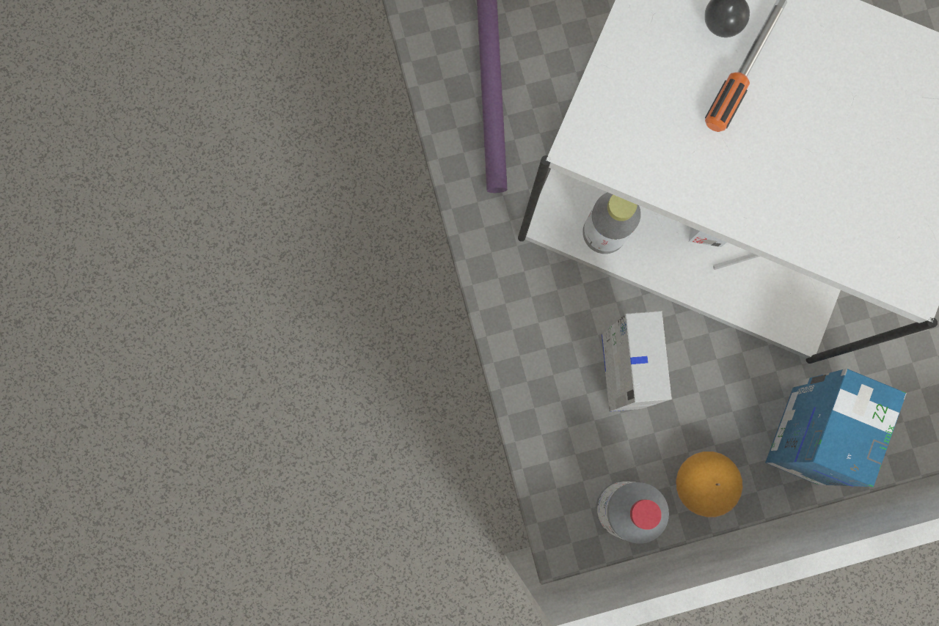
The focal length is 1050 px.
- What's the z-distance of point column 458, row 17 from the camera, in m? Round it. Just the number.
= 1.3
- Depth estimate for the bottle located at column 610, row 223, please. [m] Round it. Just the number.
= 1.1
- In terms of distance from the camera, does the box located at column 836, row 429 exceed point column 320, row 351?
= No
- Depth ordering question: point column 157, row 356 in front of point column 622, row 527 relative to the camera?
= No
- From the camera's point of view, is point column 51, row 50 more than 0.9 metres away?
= Yes
